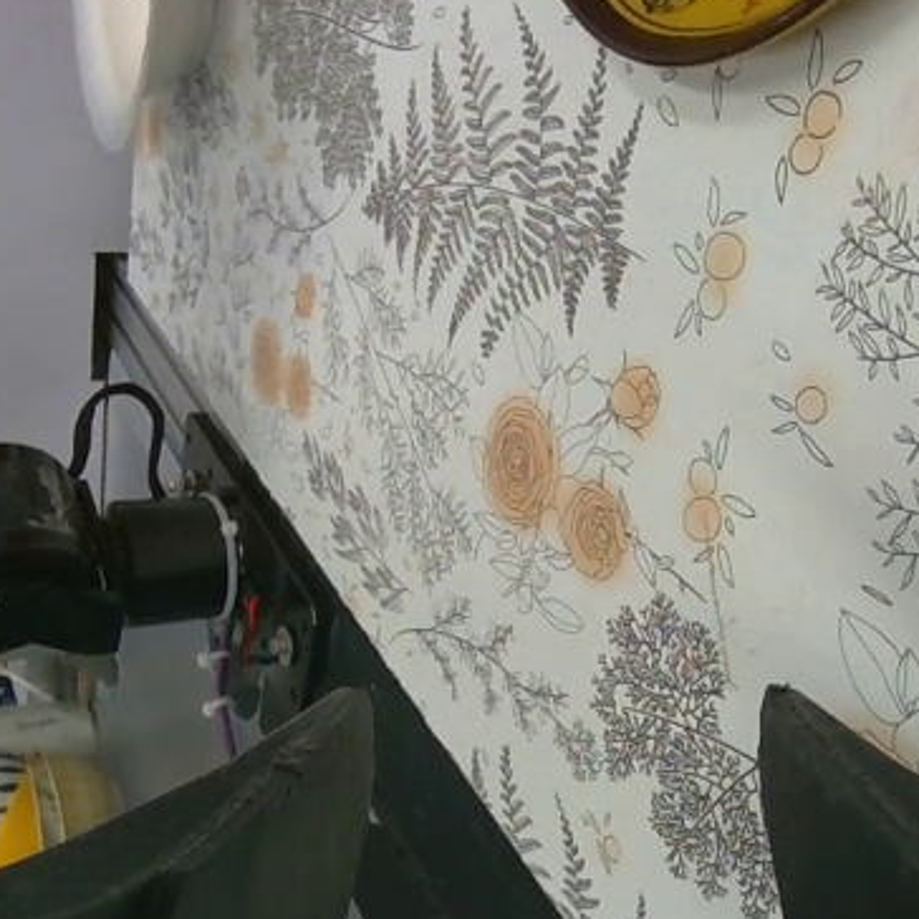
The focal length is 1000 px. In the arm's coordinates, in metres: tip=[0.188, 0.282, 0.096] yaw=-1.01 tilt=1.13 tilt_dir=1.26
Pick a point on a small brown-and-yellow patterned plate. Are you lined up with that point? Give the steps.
Small brown-and-yellow patterned plate: pixel (655, 13)
Spot straight below the gripper: (904, 651)
Offset right in the image ~ -0.058 m
Offset up in the image ~ 0.138 m
Image right, in the arm's axes = (cos(yaw), sin(yaw)) = (cos(-1.01), sin(-1.01)) = (0.532, -0.847)
Image up, in the arm's axes = (-sin(yaw), cos(yaw)) = (0.847, 0.532)
Move = offset right * image right + offset up * image up = -0.058 * (0.532, -0.847) + 0.138 * (0.847, 0.532) = (0.086, 0.123) m
New position = tip + move = (0.188, 0.282) + (0.086, 0.123) = (0.274, 0.405) m
Distance to move = sqrt(0.086**2 + 0.123**2) = 0.150 m
Lined up (within 0.02 m)? 0.150 >= 0.02, so no
